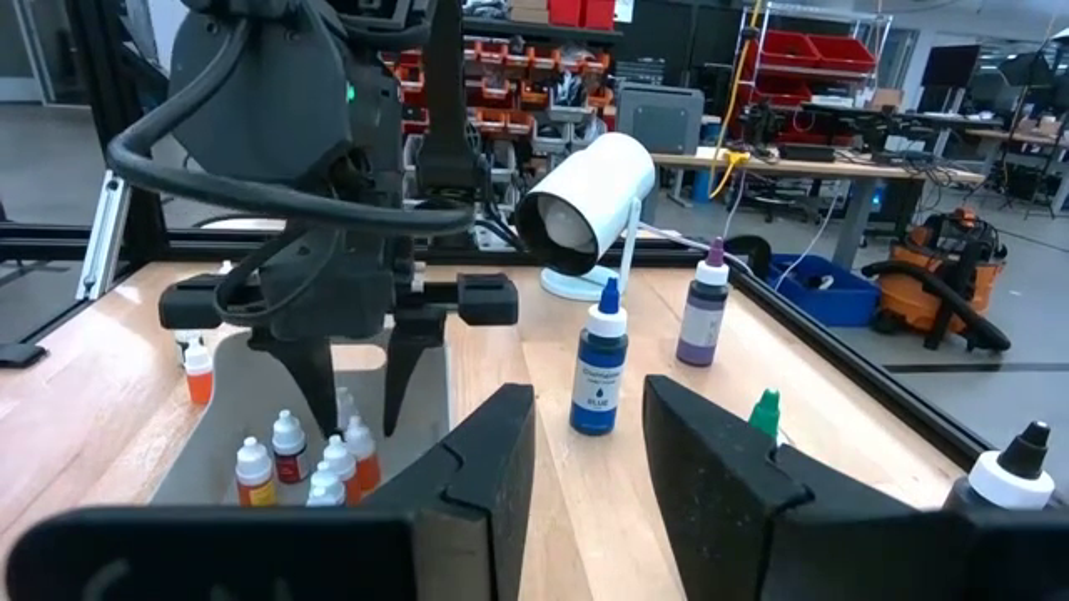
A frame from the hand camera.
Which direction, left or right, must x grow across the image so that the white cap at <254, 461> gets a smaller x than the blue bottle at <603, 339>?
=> right
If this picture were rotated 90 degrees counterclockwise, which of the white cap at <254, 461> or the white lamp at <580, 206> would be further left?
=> the white lamp
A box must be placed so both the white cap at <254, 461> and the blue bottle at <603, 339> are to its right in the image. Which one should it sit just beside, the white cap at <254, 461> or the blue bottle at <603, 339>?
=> the white cap
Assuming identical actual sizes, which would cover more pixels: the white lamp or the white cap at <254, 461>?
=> the white cap
